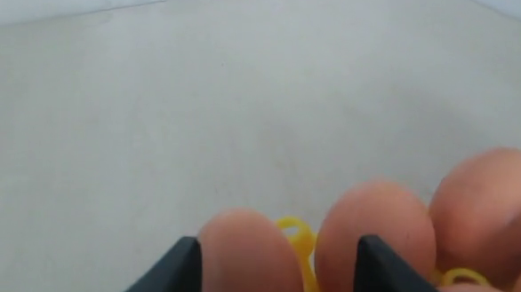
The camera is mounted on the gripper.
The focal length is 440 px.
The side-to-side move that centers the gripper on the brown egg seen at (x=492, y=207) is 0.075m right.
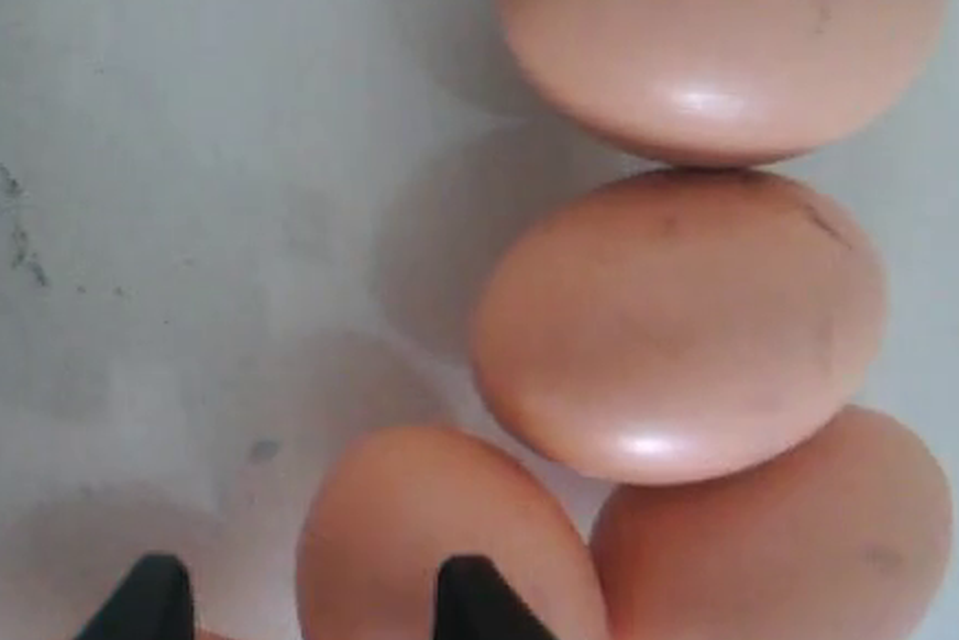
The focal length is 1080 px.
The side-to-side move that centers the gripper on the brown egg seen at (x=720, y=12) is 0.042m right.
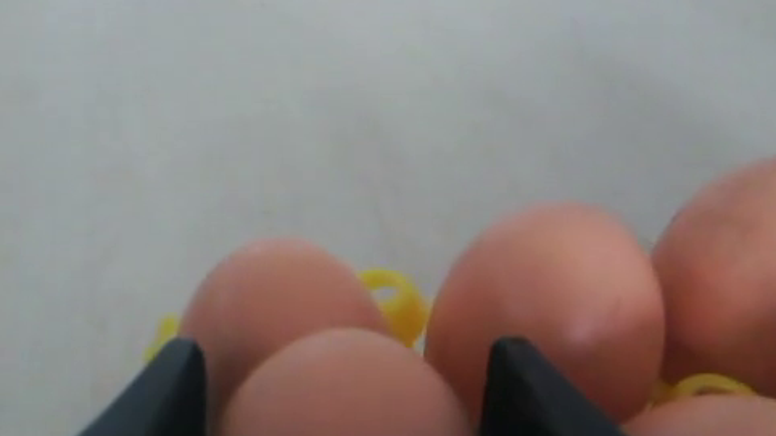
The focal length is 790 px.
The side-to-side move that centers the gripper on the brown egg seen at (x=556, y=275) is 0.038m right.
